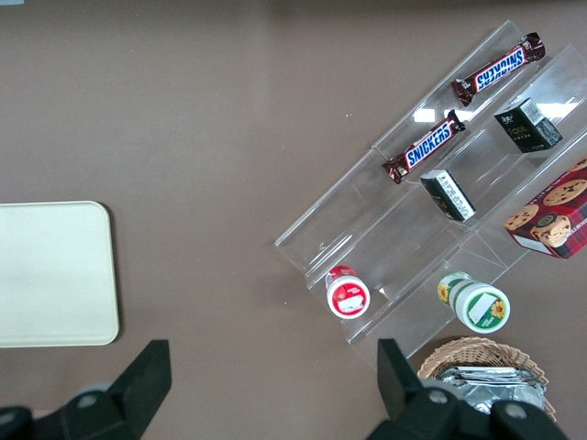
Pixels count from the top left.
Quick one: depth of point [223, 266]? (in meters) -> Depth: 0.632 m.
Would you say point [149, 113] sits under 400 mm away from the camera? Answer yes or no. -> no
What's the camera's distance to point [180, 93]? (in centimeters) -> Estimated at 60.2 cm.
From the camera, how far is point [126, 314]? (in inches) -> Close to 25.5 in.
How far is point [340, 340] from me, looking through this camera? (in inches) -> It's 25.3 in away.
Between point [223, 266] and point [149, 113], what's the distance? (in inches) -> Close to 11.2 in.
